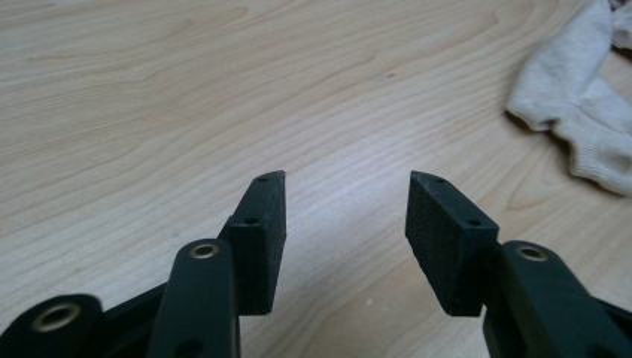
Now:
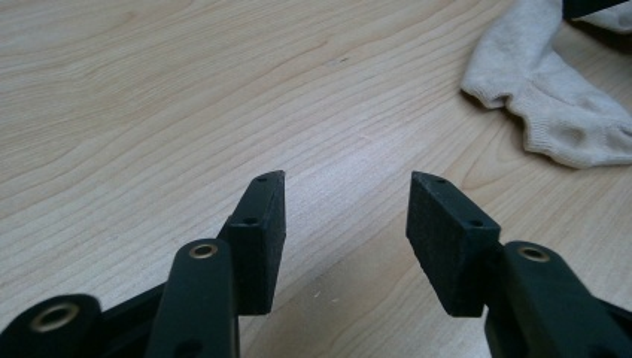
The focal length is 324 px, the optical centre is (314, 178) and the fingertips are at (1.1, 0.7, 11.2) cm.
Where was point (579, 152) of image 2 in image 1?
[626, 179]
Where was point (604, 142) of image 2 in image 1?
out of view
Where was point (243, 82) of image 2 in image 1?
[295, 92]
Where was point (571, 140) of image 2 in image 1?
[619, 167]
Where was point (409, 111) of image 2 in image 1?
[454, 129]
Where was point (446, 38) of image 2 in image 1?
[491, 59]
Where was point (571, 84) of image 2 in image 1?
[619, 111]
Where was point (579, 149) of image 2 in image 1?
[627, 176]
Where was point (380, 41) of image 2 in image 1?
[426, 58]
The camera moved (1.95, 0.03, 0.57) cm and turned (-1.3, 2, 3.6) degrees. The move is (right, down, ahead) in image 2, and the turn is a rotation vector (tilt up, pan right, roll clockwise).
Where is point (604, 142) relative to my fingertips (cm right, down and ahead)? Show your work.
Match in image 1: out of view, so can't triangulate
Depth ~ 17.4 cm
Right of the camera ~ 15.8 cm
Down from the camera ~ -2.0 cm
Offset = (right, down, depth) - fingertips = (15.8, -2.0, 17.4) - (1.1, 0.7, 11.2) = (14.7, -2.7, 6.2) cm
Between the fingers? no
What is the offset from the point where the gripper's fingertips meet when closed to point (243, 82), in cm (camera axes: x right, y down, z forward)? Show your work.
Match in image 1: (295, 92)
Lens distortion: small
Without the rotation = (295, 92) rotated by (1.3, -2, -3.6) degrees = (278, 86)
Disparity in x = 278 - 243 = 35 px
Pixels from centre = 278 - 314 = -36 px
Depth = (focal length * move right - pixels from centre * move ahead) / disparity = (324 * 1.95 - (-36) * 0.57) / 35 = (631.8 - (-20.52)) / 35 = 652.32 / 35 = 18.6 cm
Right of the camera = (x - centre x) * depth / focal length = (243 - 314) * 18.6 / 324 = -4.1 cm
Down from the camera = (y - centre y) * depth / focal length = (82 - 178) * 18.6 / 324 = -5.5 cm
Offset = (right, down, depth) - fingertips = (-4.1, -5.5, 18.6) - (1.1, 0.7, 11.2) = (-5.2, -6.2, 7.4) cm
Between the fingers? no
